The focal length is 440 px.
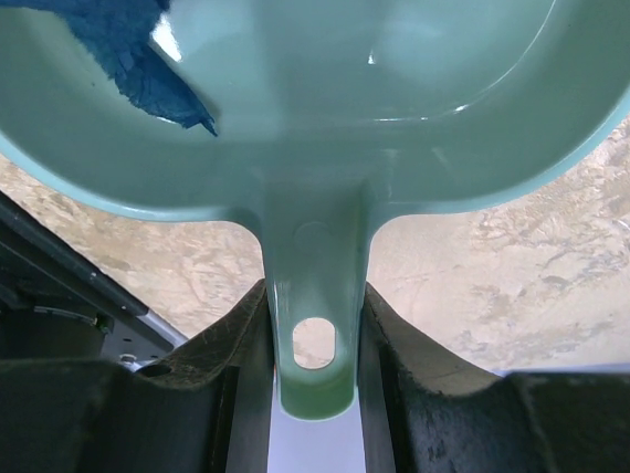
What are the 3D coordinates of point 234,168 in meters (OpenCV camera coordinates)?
(-0.020, -0.017, 0.109)

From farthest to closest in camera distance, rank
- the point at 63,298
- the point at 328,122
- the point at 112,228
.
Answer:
the point at 63,298 → the point at 112,228 → the point at 328,122

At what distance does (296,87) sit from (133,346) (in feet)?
0.942

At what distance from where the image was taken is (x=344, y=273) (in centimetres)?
11.4

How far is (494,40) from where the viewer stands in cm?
11.0

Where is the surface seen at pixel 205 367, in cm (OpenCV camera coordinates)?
(-1.9, 2.3, 7.7)

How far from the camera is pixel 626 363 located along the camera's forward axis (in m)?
0.421

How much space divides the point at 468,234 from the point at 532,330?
17.0cm

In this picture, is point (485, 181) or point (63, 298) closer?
point (485, 181)

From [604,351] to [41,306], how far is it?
17.87 inches

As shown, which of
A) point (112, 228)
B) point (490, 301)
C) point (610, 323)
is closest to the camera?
point (112, 228)

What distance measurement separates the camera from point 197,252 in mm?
243

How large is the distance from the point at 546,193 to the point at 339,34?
0.136 meters

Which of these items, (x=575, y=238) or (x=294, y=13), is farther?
(x=575, y=238)

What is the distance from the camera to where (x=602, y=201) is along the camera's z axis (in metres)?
0.202

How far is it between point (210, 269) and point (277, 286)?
0.153 metres

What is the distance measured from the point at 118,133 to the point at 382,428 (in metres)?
0.091

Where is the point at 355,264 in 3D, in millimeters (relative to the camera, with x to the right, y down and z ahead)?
(10, 7, 112)

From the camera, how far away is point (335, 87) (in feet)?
0.383

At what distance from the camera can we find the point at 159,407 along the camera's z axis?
4.3 centimetres

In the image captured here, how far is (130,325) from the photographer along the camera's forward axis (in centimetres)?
31.2

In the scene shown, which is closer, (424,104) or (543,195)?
(424,104)

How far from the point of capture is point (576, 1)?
9.9 cm
